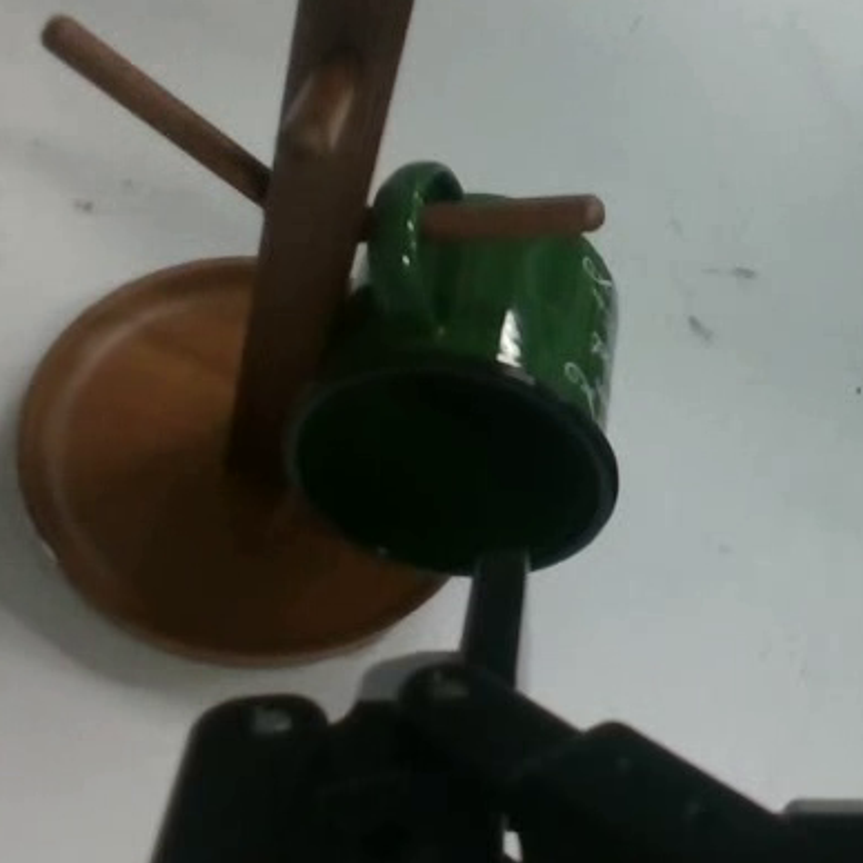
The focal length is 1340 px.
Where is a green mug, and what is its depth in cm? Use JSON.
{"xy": [448, 443], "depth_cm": 41.5}
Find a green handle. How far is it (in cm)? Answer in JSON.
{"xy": [394, 250], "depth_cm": 33.9}
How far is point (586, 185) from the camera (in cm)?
58.8
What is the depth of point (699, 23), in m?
0.67
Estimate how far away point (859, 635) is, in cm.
50.1
